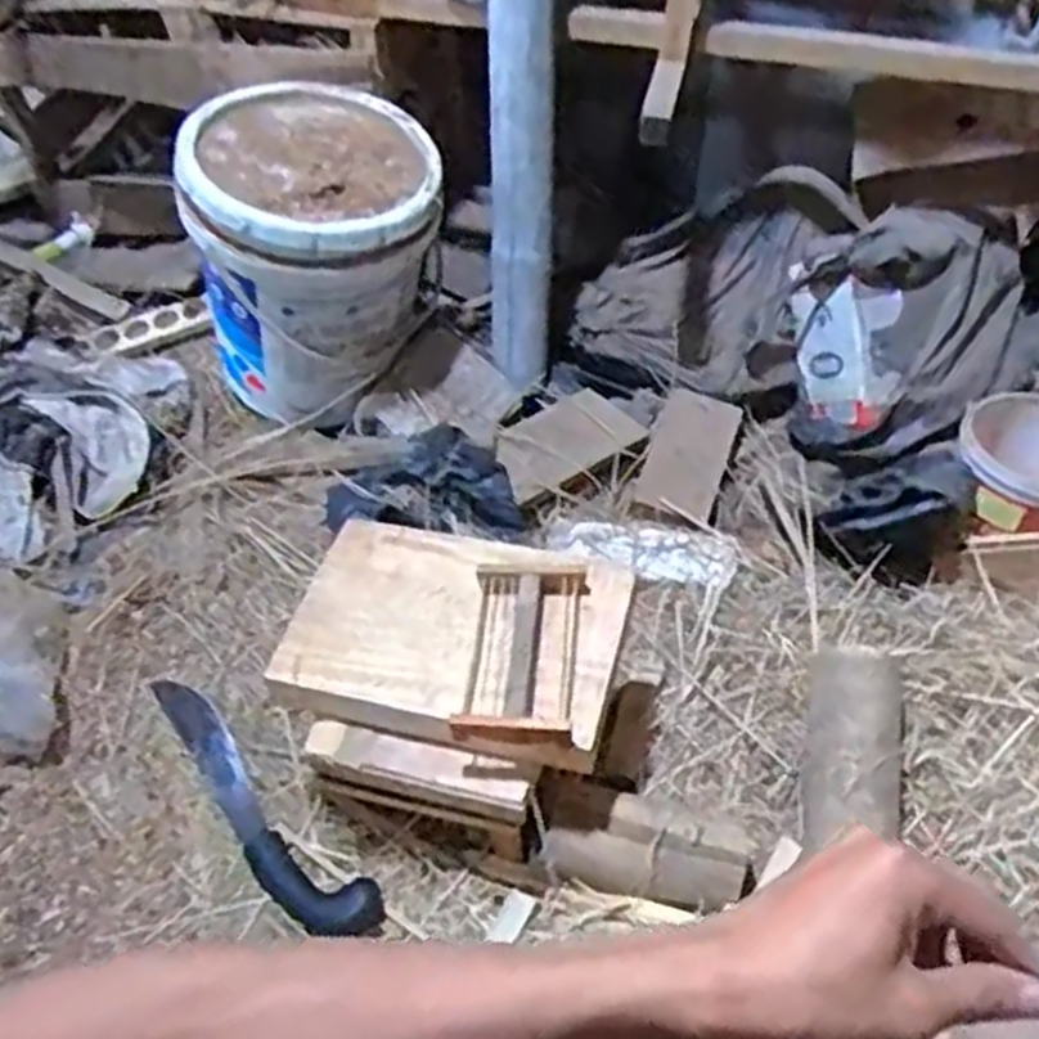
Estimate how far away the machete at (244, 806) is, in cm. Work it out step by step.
Opposite edges: (150, 683), (375, 929)
Real size ≈ 32.7 cm
Size in the image = √((375 − 150)² + (929 − 683)²) = 333 px
Focal length ≈ 1000 px
Distance from the camera = focal length × real size / size in the image = 1000 × 32.7 / 333 = 98.2 cm
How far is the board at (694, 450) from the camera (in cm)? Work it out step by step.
Opposite edges: (703, 395), (664, 514)
Real size ≈ 16.4 cm
Size in the image = √((703 − 664)² + (514 − 395)²) = 125 px
Distance from the camera = focal length × real size / size in the image = 1000 × 16.4 / 125 = 131.2 cm
